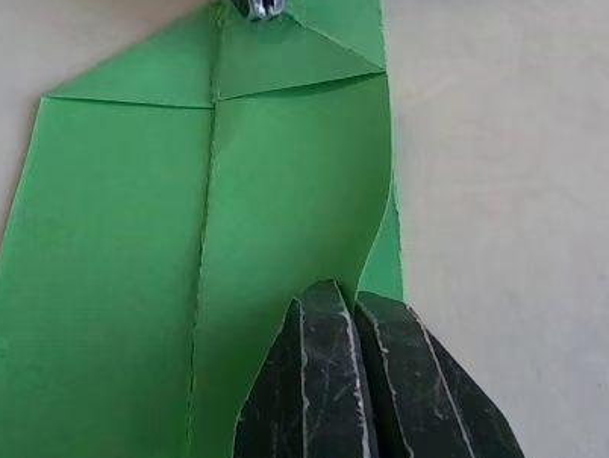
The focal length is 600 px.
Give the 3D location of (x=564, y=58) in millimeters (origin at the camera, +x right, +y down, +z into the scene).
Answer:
(60, -39, 136)

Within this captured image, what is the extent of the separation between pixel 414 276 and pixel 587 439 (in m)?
0.04

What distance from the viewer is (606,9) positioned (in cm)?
14.3

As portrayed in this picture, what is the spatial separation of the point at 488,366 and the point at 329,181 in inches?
1.75

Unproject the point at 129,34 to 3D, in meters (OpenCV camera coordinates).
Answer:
(-0.043, -0.047, 0.144)

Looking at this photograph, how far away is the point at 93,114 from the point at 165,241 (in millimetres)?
42

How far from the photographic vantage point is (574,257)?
0.11m

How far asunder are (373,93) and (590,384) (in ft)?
0.24

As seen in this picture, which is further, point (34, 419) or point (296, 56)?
point (296, 56)

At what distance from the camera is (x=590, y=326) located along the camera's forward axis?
106mm

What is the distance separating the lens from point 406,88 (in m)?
0.13

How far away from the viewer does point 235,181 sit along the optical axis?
116mm

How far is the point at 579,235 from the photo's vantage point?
115mm

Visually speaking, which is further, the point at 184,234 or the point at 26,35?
the point at 26,35

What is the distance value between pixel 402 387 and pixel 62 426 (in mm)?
62

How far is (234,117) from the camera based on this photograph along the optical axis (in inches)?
4.93

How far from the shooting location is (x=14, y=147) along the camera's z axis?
0.422ft

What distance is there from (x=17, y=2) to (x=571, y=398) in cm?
15.3

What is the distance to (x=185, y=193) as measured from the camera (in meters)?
0.12

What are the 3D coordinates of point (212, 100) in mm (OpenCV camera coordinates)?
(-20, -28, 129)

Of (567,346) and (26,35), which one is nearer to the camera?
(567,346)
